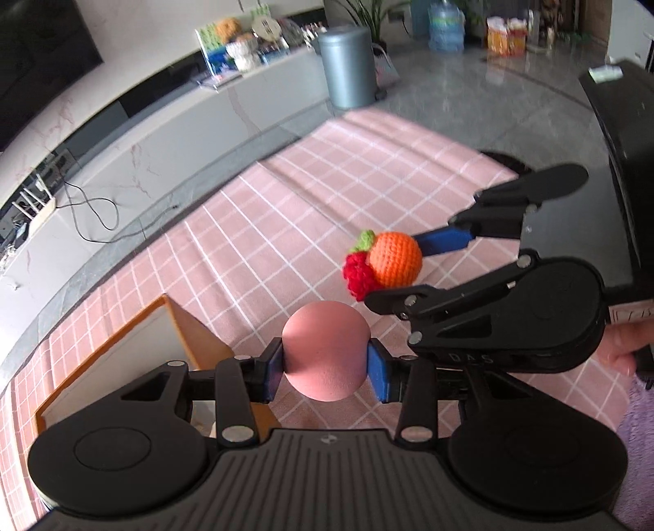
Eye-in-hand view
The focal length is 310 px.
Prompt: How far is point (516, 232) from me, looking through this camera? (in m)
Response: roughly 0.156 m

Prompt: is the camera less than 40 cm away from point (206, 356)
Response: yes

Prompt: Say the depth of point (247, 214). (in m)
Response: roughly 0.421 m

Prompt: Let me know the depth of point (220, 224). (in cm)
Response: roughly 42.2 cm

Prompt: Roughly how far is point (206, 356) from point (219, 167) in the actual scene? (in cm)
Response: roughly 125.4 cm

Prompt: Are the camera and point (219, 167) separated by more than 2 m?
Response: no

